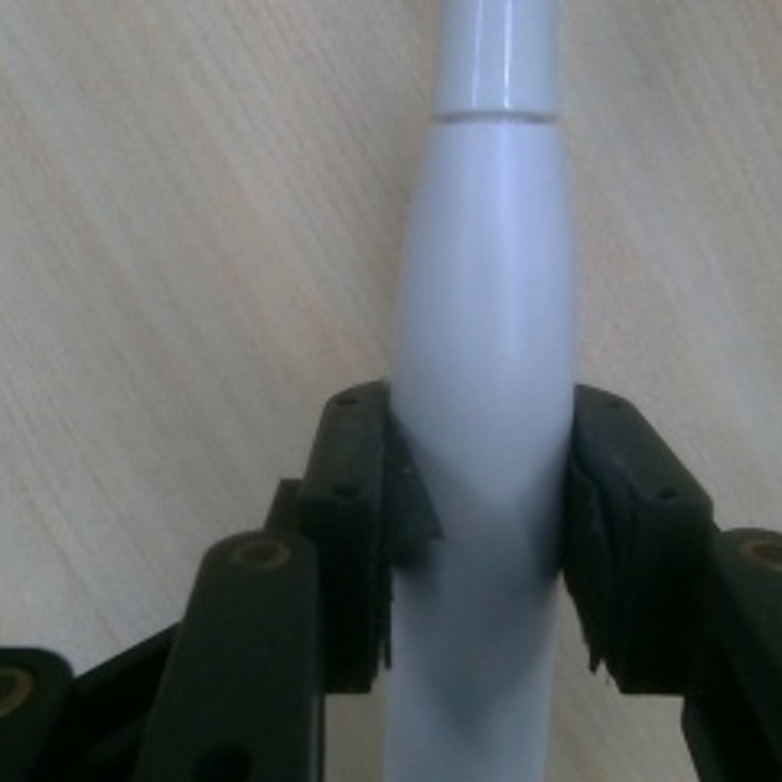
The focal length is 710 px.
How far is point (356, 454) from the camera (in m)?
0.08
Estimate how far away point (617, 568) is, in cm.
7.7
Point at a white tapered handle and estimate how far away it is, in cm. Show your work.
Position in the image: (483, 363)
Opposite edges: (392, 387), (571, 394)
Size in pixels = √((571 - 392)² + (394 - 387)²) = 179 px
Physical size ≈ 2.2 cm
Depth = focal length · physical size / size in pixels = 710 · 2.2 / 179 = 8.7 cm
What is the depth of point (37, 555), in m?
0.13
